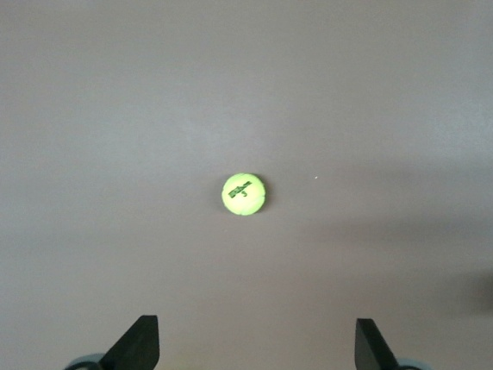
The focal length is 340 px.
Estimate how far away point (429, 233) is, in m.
0.575
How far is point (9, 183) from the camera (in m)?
0.602
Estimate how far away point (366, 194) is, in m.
0.570
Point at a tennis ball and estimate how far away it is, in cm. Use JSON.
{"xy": [244, 193], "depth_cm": 51.9}
